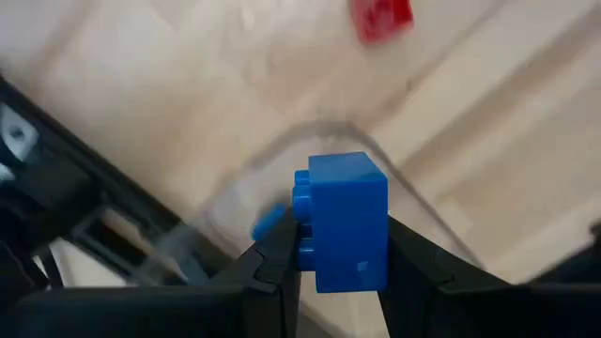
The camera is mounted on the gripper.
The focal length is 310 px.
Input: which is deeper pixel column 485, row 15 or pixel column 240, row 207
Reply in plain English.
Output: Of the pair pixel column 485, row 15 and pixel column 240, row 207, the one farther out is pixel column 240, row 207.
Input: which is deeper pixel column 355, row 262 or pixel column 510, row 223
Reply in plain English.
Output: Of the pair pixel column 355, row 262 and pixel column 510, row 223, the one farther out is pixel column 510, row 223.
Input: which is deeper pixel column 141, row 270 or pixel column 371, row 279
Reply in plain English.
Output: Of the pair pixel column 141, row 270 and pixel column 371, row 279, the one farther out is pixel column 141, row 270.
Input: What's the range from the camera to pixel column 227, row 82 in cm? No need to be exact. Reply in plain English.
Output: Pixel column 227, row 82 has a depth from the camera of 22cm.
